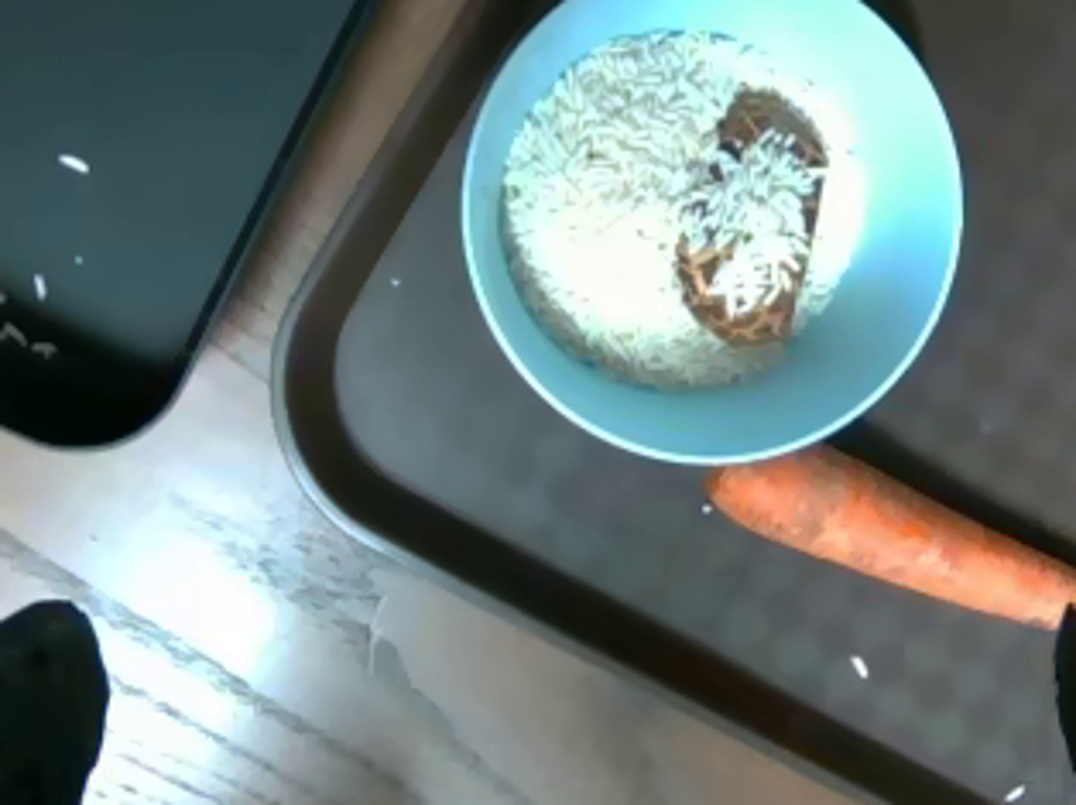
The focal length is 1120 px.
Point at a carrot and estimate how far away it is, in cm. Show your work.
Pixel: (817, 501)
Endpoints: (887, 581), (917, 494)
Apparent size = √((917 − 887)² + (581 − 494)²) = 92 px
Actual size ≈ 2.5 cm
Distance from the camera = focal length × actual size / apparent size = 1120 × 2.5 / 92 = 30.4 cm
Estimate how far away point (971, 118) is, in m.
0.32
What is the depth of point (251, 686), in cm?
30.2
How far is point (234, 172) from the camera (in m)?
0.29
